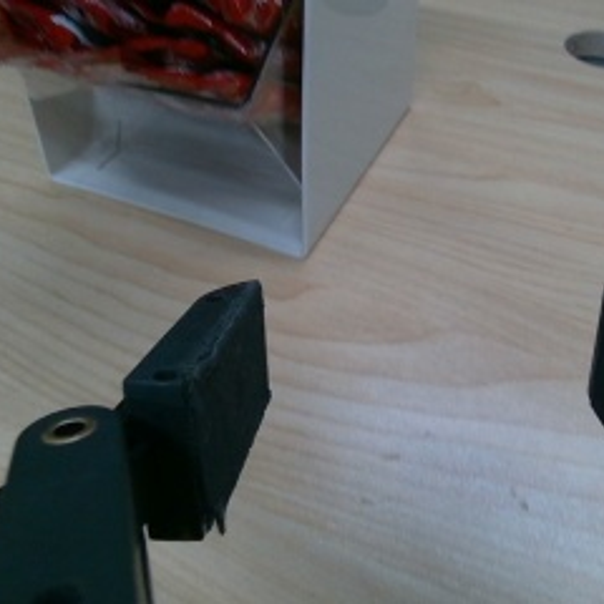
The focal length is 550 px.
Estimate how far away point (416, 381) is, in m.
0.192
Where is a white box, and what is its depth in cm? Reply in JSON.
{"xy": [250, 177], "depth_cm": 25.7}
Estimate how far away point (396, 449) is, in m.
0.176
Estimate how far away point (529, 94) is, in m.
0.310
